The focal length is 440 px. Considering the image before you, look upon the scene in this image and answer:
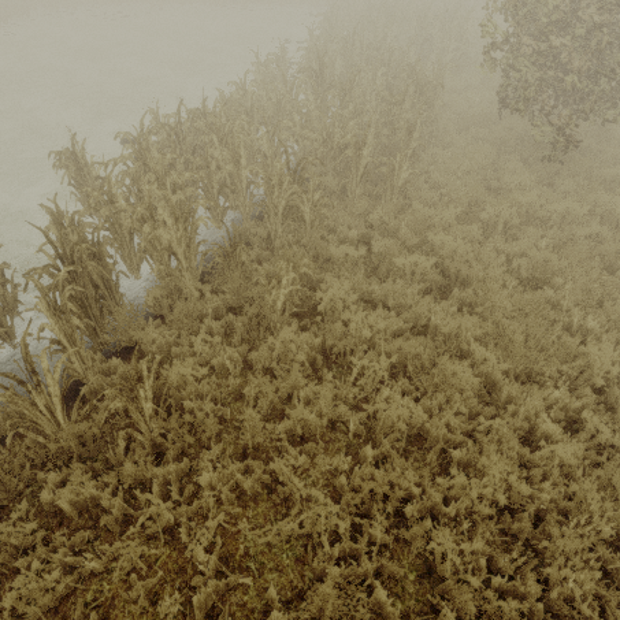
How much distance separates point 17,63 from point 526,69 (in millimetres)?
20815

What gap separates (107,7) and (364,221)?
3072 centimetres

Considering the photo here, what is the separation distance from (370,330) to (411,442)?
152 centimetres

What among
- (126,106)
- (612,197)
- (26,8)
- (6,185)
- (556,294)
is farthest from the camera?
(26,8)

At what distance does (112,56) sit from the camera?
19332 millimetres

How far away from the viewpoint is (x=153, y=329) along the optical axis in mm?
5890

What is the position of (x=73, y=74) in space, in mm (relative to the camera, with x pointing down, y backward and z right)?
(-10019, -17312, -10095)

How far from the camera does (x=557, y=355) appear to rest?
19.5 ft

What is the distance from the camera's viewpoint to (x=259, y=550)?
4.29 metres

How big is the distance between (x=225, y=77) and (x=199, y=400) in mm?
16349

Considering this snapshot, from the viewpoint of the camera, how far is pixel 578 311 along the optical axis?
6.79 metres

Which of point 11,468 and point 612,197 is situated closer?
point 11,468

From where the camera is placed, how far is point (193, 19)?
25.1 metres

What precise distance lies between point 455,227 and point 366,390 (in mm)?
3490

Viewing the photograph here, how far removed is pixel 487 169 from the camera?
9835mm

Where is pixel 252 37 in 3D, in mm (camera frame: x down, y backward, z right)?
(-14271, -22186, -3084)

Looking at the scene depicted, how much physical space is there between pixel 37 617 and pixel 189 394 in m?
2.43

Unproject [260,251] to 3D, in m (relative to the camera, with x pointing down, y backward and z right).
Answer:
(-1.04, -7.53, -0.89)

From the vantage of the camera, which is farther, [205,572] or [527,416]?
[527,416]

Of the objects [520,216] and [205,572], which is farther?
[520,216]

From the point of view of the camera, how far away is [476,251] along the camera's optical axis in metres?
7.42

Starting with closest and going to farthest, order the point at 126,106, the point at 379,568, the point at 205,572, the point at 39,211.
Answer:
the point at 205,572, the point at 379,568, the point at 39,211, the point at 126,106

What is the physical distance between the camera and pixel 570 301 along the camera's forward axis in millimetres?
6717
